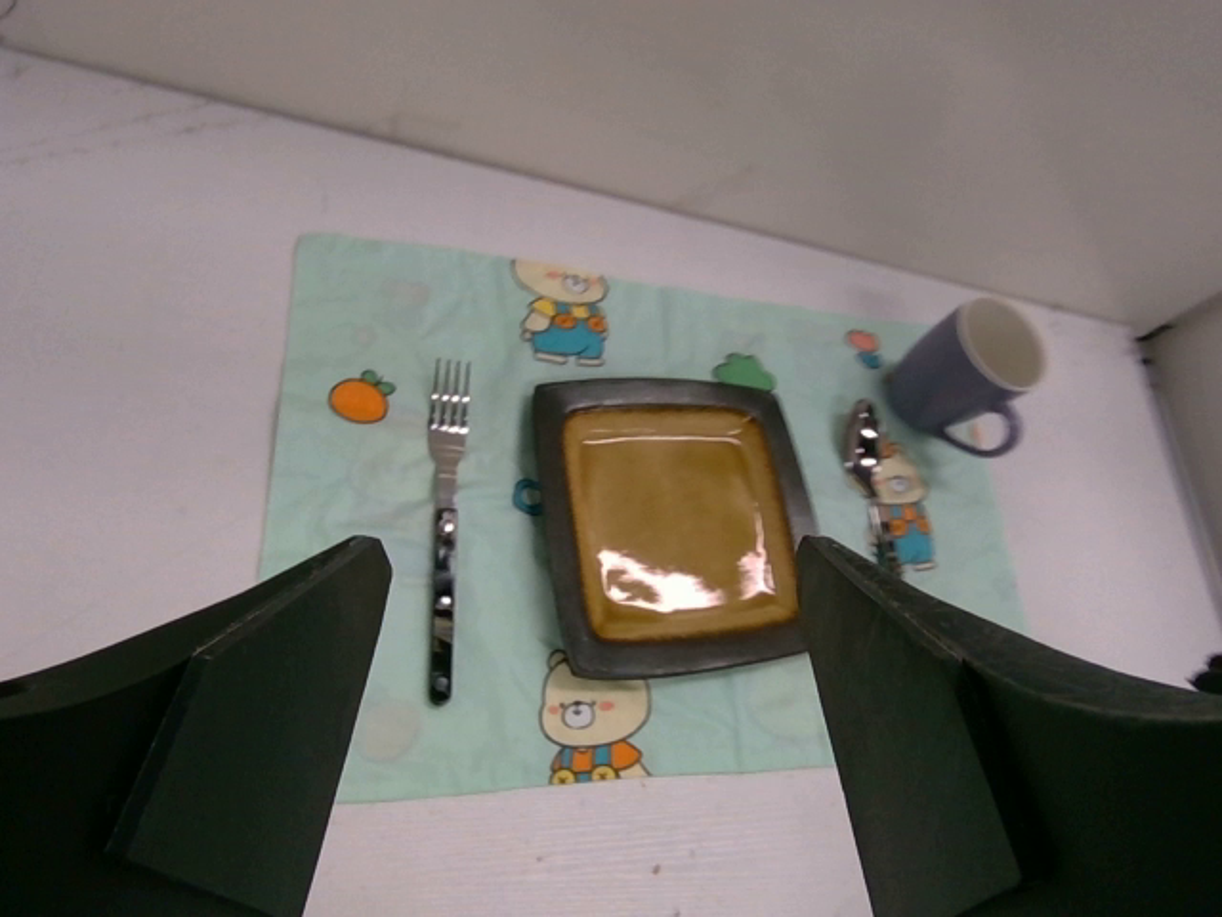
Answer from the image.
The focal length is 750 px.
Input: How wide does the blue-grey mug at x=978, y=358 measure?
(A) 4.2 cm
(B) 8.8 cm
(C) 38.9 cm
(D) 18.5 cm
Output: (B) 8.8 cm
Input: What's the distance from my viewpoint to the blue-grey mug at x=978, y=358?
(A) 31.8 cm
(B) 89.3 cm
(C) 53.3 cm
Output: (C) 53.3 cm
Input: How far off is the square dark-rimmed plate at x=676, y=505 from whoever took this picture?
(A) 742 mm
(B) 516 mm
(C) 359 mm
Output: (B) 516 mm
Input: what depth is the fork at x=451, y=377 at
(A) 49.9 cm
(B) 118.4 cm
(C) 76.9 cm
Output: (A) 49.9 cm
